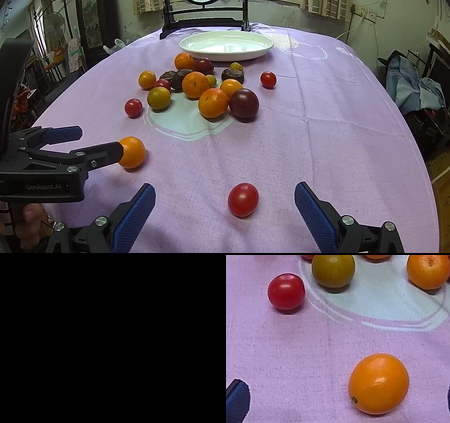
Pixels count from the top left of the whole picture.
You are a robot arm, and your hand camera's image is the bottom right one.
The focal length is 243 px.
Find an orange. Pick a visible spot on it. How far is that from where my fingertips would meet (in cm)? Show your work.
Where the fingertips would meet: at (347, 378), depth: about 13.1 cm
Orange: at (378, 383), depth: about 13.3 cm
Forward = object depth - fingertip depth = 13.3 - 13.1 = 0.2 cm
Right of the fingertips: about 1.7 cm
Down from the fingertips: about 0.4 cm
Straight-line distance = sqrt(forward^2 + right^2 + down^2) = sqrt(0.2^2 + 1.7^2 + 0.4^2) = 1.8 cm
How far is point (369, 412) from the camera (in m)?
0.140
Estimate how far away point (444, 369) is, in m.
0.174
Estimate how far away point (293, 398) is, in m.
0.152
